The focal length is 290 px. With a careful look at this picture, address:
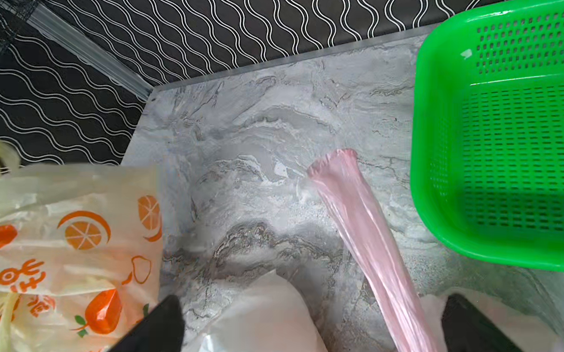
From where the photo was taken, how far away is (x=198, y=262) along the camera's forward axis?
0.513m

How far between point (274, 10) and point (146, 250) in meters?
0.430

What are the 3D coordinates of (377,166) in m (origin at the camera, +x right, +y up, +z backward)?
(0.142, 0.014, -0.412)

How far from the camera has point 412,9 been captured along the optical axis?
0.455 m

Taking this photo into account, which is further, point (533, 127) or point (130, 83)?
point (130, 83)

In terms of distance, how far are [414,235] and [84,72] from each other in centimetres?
82.1

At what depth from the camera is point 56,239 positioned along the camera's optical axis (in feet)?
1.035

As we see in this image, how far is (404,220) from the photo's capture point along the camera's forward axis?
369mm

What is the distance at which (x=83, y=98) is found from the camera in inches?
29.71

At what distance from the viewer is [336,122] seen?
475 millimetres

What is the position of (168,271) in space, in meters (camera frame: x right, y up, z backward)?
(-0.191, -0.151, -0.540)

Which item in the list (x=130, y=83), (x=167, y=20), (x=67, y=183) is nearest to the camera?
(x=67, y=183)

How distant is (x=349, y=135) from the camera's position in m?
0.454

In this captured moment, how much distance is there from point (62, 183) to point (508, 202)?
0.495m

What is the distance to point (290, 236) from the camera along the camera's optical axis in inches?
17.53

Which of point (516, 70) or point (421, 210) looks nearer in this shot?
point (421, 210)

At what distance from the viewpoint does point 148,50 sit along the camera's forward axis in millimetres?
724

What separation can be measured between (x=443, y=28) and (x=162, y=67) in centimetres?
67.8

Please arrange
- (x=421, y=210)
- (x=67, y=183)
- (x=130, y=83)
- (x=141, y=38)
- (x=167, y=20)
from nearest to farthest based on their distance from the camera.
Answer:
(x=421, y=210)
(x=67, y=183)
(x=167, y=20)
(x=141, y=38)
(x=130, y=83)

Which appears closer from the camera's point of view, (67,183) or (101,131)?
(67,183)

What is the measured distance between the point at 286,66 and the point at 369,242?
471 mm

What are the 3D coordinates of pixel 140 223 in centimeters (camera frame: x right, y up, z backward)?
(-16.2, -4.9, -36.5)

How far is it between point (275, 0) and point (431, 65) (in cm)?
31.9
